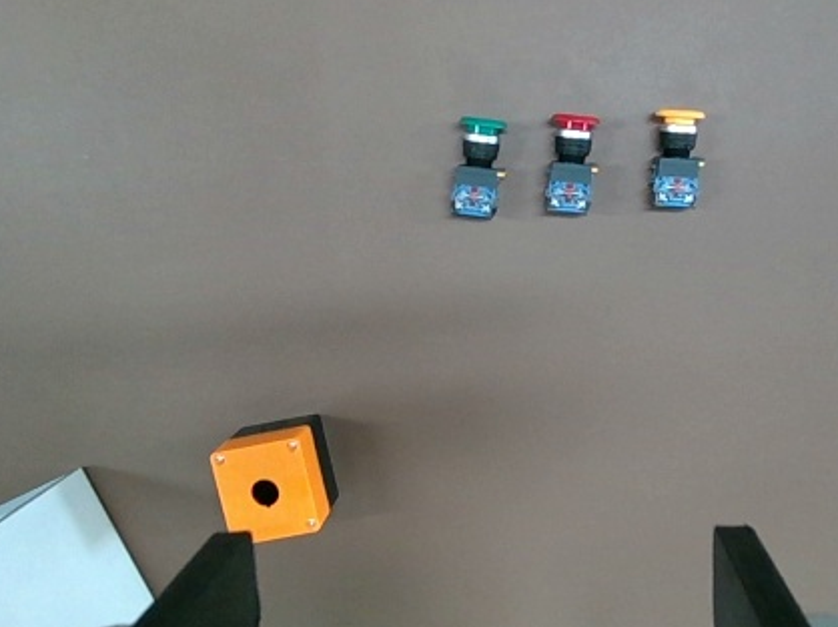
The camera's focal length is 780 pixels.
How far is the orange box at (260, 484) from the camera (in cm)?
59.5
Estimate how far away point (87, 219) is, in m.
0.641
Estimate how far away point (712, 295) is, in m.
0.653
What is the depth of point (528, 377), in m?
0.660
